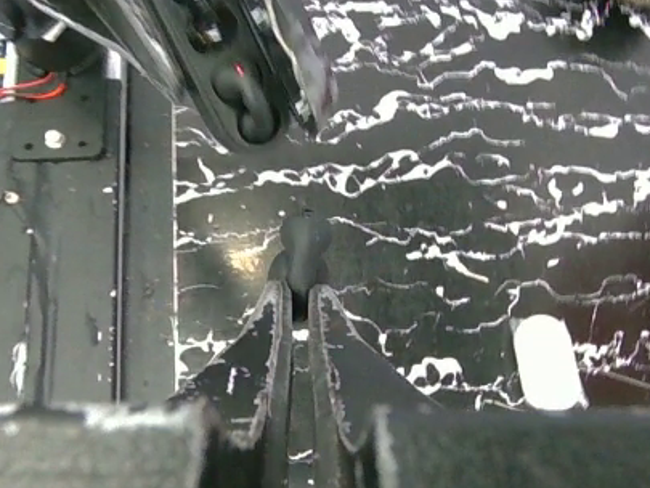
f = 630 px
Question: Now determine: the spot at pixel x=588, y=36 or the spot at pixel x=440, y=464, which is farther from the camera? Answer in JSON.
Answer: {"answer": "spot at pixel x=588, y=36"}

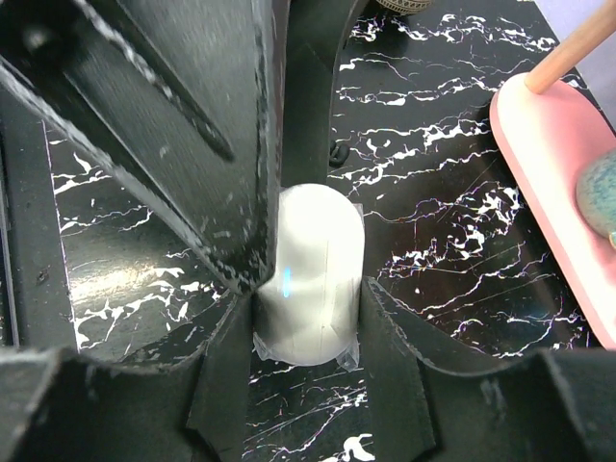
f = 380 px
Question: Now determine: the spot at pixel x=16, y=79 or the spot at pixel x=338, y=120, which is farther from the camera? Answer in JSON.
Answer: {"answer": "spot at pixel x=338, y=120"}

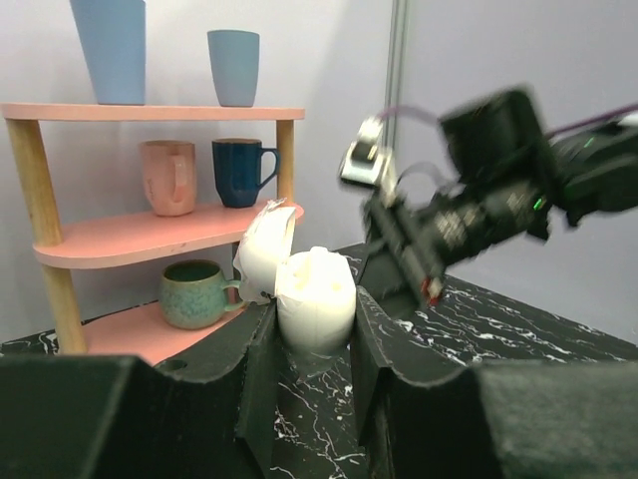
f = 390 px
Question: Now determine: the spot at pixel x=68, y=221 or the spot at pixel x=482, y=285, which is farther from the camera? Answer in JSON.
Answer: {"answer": "spot at pixel x=482, y=285"}

